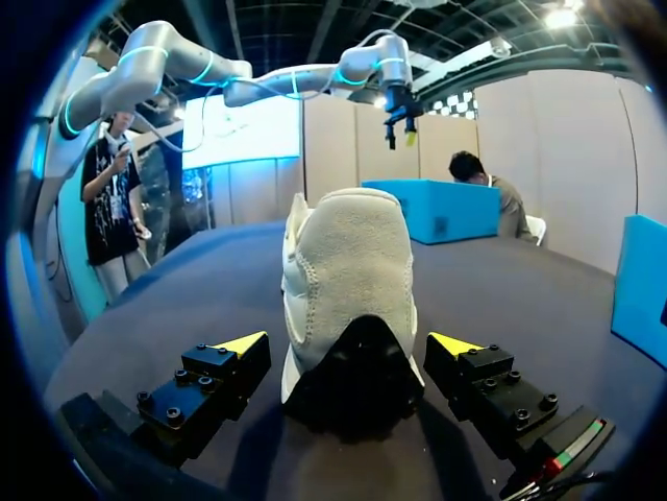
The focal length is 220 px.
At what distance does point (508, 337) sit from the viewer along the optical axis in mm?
157

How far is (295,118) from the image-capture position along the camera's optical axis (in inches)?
62.50

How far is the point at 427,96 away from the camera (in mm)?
4137

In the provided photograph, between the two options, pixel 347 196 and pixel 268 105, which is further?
pixel 268 105

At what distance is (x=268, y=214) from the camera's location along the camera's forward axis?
6.215ft

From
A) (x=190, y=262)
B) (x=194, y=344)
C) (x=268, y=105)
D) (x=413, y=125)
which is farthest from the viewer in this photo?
(x=268, y=105)

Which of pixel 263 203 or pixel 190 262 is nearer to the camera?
pixel 190 262

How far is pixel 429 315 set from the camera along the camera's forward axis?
0.210m

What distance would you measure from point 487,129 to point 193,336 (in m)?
2.358

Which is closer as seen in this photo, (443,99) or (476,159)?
(476,159)

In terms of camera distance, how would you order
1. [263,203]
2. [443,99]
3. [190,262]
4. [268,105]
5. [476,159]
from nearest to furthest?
[190,262] < [476,159] < [268,105] < [263,203] < [443,99]

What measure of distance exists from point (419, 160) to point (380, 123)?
2.145ft

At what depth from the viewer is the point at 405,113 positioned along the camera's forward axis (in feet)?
1.556

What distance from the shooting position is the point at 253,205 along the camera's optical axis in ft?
6.130

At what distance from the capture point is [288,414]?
0.107 m

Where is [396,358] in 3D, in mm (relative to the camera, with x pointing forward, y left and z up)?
(75, -18, -38)

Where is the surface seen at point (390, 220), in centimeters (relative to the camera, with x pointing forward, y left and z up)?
(8.3, -1.6, 1.4)

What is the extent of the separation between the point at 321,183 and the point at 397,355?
2.062 meters

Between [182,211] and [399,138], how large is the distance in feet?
8.157

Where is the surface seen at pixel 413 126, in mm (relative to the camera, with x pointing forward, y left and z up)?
(475, -166, 332)

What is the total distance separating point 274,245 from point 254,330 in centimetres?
33.4

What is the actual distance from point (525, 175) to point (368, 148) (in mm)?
1604

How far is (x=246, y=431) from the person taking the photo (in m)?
0.090
